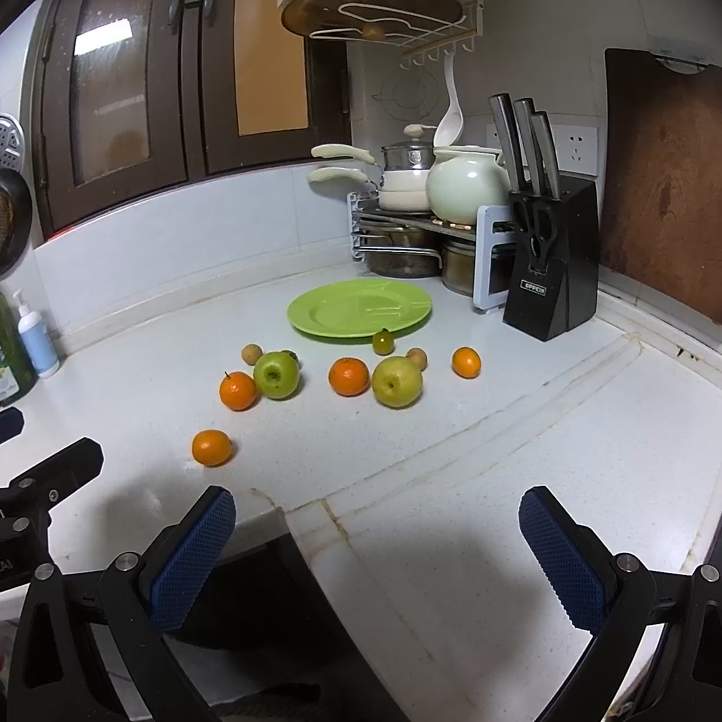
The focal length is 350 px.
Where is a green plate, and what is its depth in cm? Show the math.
Location: (349, 309)
Endpoints: (286, 314), (431, 302)
Apparent span = √((431 - 286)² + (314 - 302)²) = 145 px
True span ≈ 22.3 cm
Depth = focal length × true span / apparent span = 350 × 22.3 / 145 = 53.8 cm
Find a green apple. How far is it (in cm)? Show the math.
Location: (395, 377)
Endpoints: (386, 358), (407, 405)
Apparent span = √((407 - 386)² + (405 - 358)²) = 51 px
True span ≈ 4.9 cm
Depth = focal length × true span / apparent span = 350 × 4.9 / 51 = 33.6 cm
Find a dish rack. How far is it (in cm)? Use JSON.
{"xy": [492, 231], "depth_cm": 44.0}
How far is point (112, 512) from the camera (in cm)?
23.7
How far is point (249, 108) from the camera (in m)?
0.556
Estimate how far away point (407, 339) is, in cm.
46.0
